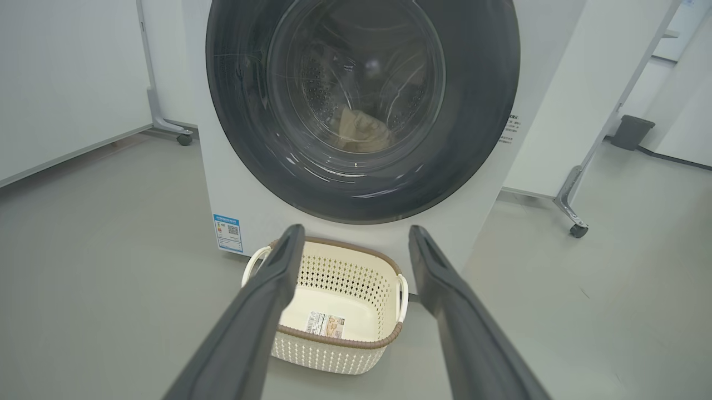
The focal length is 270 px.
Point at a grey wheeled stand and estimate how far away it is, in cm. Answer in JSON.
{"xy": [579, 228], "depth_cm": 102.2}
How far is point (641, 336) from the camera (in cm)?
66.1
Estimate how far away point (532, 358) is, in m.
0.567
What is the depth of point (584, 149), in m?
1.047
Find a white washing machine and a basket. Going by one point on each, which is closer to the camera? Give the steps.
White washing machine: pixel (441, 82), depth: about 40.9 cm
Basket: pixel (347, 300), depth: about 62.6 cm
Depths: 40.9 < 62.6
Answer: white washing machine
